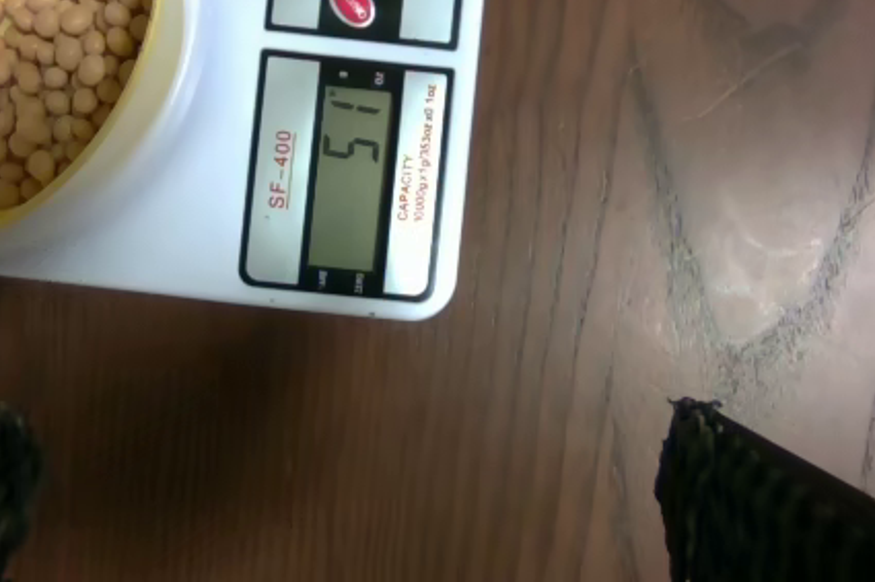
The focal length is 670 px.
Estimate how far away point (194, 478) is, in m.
0.211
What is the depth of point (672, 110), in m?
0.203
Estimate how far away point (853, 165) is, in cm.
19.7
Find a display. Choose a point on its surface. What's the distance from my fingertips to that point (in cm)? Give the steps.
Where the fingertips would meet: pixel (347, 449), depth ≈ 9.5 cm
Display: pixel (351, 169), depth ≈ 19.5 cm
Ahead = object depth - fingertip depth = 19.5 - 9.5 = 10.0 cm
Right of the fingertips ≈ 0.0 cm
Down from the fingertips ≈ -4.6 cm
Straight-line distance = √(ahead² + right² + down²) = √(10.0² + 0.0² + (-4.6)²) = 11.0 cm
